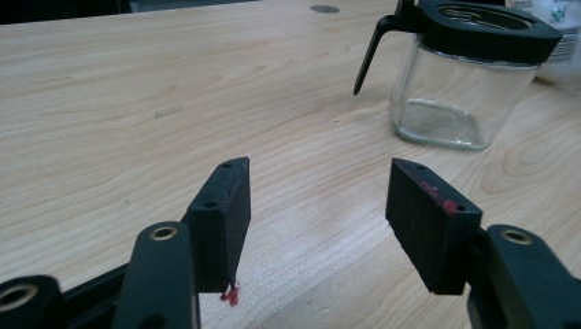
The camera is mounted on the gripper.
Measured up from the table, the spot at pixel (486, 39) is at 78 millimetres.
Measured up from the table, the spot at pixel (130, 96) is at 0 millimetres.
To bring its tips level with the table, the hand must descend 48 millimetres.
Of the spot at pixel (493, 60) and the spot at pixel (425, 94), the spot at pixel (425, 94) is lower.
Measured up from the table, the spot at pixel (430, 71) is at 53 millimetres.
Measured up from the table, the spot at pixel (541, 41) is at 80 millimetres.
